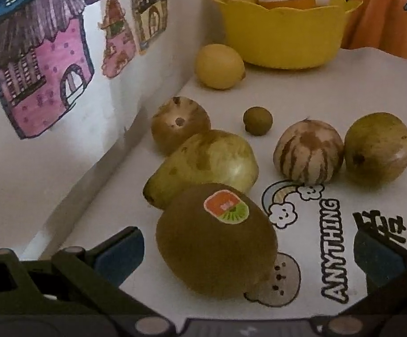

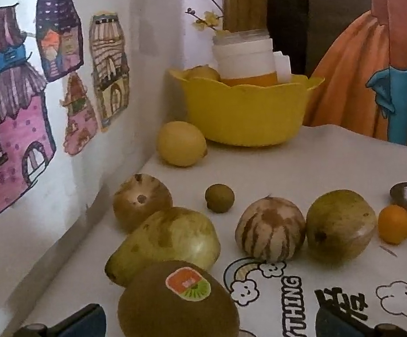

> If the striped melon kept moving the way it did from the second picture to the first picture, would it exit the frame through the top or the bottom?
The top.
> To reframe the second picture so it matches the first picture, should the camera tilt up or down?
Down.
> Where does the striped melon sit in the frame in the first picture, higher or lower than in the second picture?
Higher.
